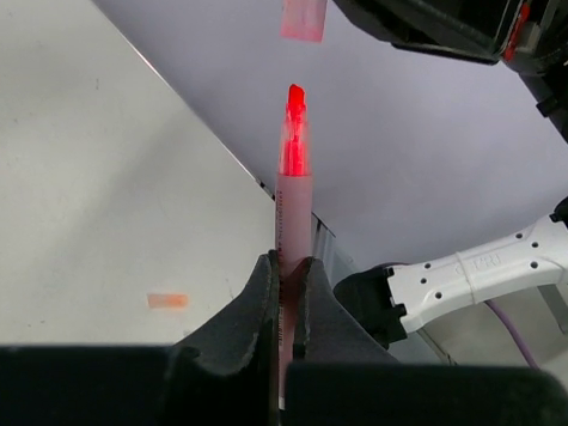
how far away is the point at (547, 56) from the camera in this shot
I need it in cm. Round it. 23
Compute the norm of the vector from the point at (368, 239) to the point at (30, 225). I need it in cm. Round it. 56
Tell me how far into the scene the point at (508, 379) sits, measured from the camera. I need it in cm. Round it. 3
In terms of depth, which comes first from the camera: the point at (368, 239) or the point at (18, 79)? point at (18, 79)
